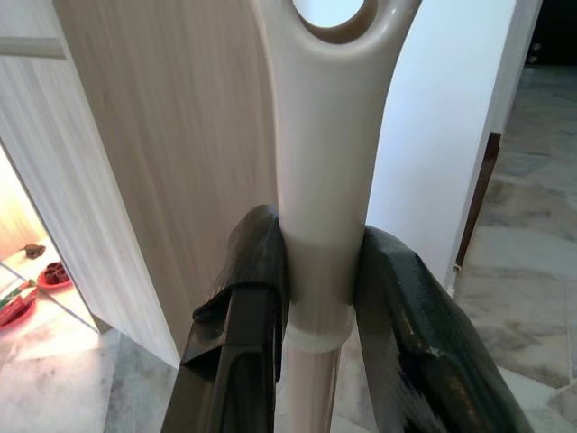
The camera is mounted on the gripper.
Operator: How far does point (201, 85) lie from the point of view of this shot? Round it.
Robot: Roughly 67 centimetres.
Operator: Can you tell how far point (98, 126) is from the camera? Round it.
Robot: Roughly 52 centimetres.
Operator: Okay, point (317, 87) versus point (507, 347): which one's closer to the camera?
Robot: Point (317, 87) is closer to the camera.
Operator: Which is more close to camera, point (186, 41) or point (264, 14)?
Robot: Point (264, 14) sits closer.
